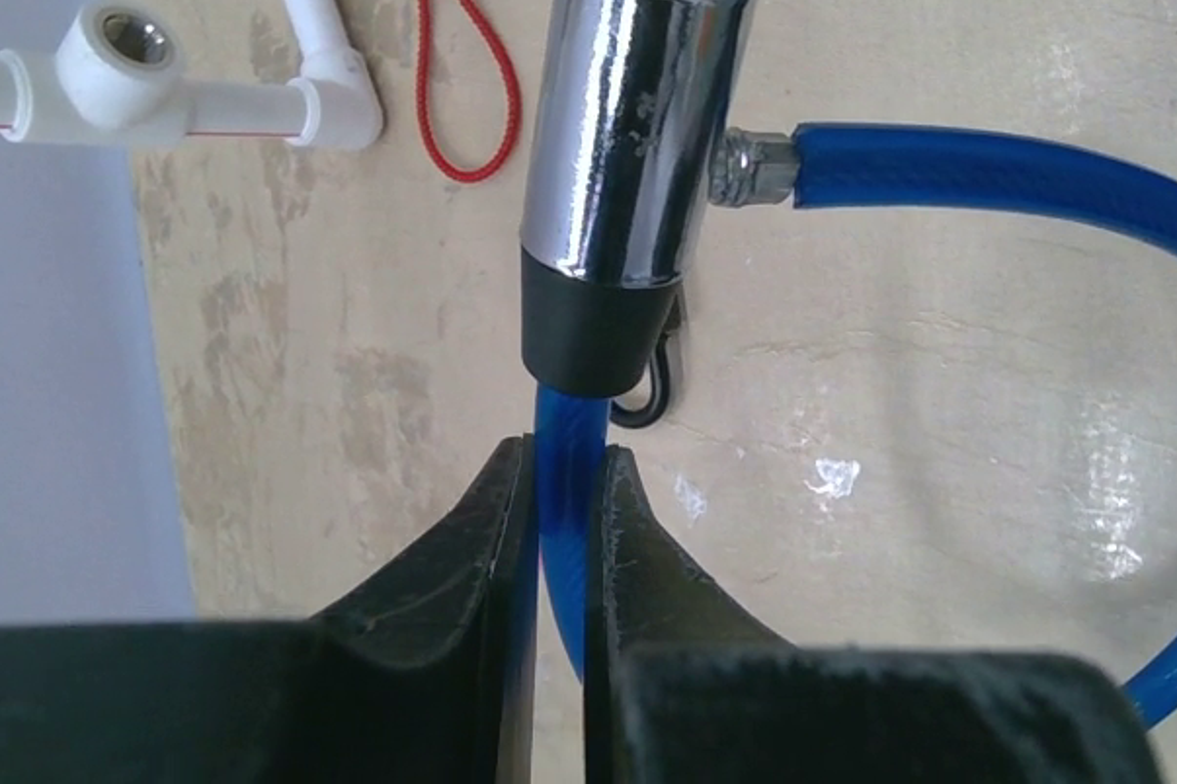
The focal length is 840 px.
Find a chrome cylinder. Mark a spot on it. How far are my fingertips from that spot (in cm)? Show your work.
Where the fingertips would meet: pixel (569, 461), depth ≈ 14.8 cm
Chrome cylinder: pixel (650, 14), depth ≈ 9.2 cm
Forward = object depth - fingertip depth = 9.2 - 14.8 = -5.6 cm
Right of the fingertips ≈ 1.2 cm
Down from the fingertips ≈ -5.8 cm
Straight-line distance = √(forward² + right² + down²) = √((-5.6)² + 1.2² + (-5.8)²) = 8.2 cm
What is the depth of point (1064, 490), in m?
0.28
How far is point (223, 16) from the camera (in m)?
0.52
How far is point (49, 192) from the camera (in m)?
0.60
